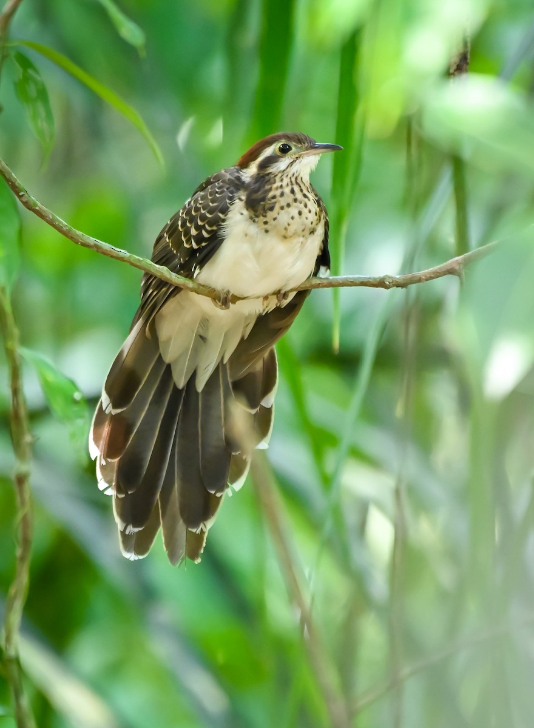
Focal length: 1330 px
Question: So which is further, the bird at [208, 347] or the sunlit leaf at [98, 91]?
Answer: bird

Question: How wide does the bird at [208, 347] measure? (in inches) Just the number.
Answer: 3.5

Question: wondering how long the bird at [208, 347] is
(in inches) Just the number.
Answer: 10.6

Question: Measure the bird at [208, 347] to the sunlit leaf at [98, 91], straight line. (in inches) Just the number.
Answer: 8.4

